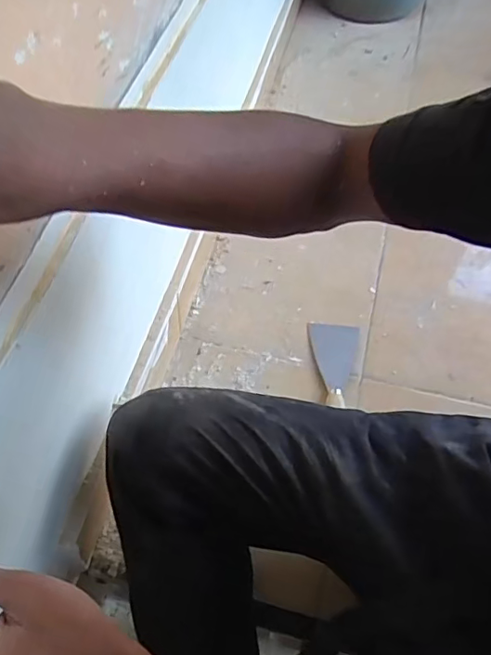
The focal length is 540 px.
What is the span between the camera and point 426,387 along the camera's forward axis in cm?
74.1

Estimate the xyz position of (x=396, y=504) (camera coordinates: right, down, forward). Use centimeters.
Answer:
(12.4, 14.8, 44.8)

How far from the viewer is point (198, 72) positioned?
1.214 meters

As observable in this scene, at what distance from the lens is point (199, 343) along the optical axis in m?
0.763

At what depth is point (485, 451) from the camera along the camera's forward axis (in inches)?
18.05

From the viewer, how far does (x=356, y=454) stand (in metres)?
0.472

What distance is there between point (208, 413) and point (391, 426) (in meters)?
0.168

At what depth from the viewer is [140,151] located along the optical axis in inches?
10.33

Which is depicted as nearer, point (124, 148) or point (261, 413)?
point (124, 148)

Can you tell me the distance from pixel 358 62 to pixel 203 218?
1074mm

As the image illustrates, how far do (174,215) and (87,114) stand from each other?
0.068 m

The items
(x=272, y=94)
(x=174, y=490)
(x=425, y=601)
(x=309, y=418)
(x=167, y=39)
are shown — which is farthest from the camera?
(x=272, y=94)

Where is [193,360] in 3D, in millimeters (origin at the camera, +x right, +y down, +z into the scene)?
(-74, 49, 743)

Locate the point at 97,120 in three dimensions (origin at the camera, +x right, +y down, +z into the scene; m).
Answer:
(-0.071, -0.097, 0.261)

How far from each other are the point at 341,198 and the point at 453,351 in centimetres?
49.5

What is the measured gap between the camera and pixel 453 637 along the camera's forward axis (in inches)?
15.06

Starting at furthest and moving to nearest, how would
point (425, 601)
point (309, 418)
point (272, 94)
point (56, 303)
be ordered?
1. point (272, 94)
2. point (56, 303)
3. point (309, 418)
4. point (425, 601)

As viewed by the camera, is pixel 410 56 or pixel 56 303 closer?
pixel 56 303

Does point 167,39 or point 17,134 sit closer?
point 17,134

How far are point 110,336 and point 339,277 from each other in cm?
37.4

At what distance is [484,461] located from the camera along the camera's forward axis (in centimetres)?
45.5

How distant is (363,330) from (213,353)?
0.716 ft

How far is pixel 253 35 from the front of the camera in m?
1.222
